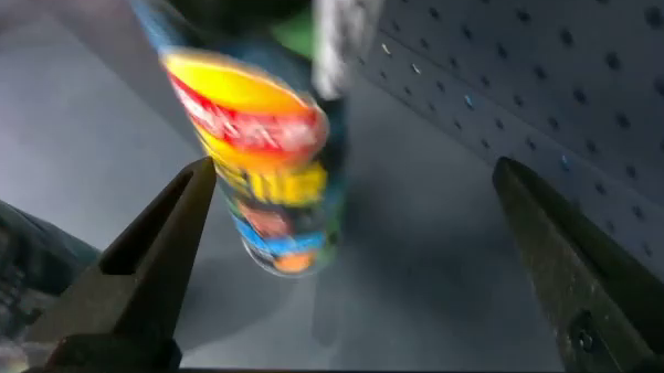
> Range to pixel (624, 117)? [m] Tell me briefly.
Pixel (624, 117) appears at a camera distance of 0.209 m.
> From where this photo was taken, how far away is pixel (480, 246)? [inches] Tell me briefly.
In this image, the depth of pixel (480, 246) is roughly 9.9 in.
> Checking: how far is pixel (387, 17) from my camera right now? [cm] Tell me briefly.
Along the camera's viewing axis, pixel (387, 17) is 27.2 cm out.
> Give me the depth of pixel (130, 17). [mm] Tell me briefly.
The camera is separated from pixel (130, 17) by 338 mm.
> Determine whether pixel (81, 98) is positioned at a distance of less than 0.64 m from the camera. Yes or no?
yes
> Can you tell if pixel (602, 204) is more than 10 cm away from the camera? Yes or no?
yes
